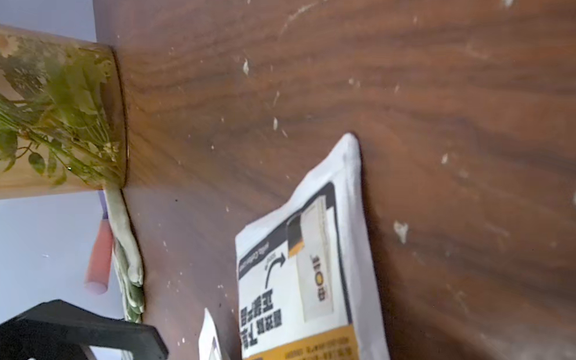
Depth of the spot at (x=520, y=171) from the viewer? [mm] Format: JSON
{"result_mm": 73}
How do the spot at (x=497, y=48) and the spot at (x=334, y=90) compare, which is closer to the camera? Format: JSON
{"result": "spot at (x=497, y=48)"}
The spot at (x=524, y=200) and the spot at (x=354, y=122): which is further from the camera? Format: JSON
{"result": "spot at (x=354, y=122)"}
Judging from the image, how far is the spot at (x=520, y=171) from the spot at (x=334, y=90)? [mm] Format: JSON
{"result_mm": 61}
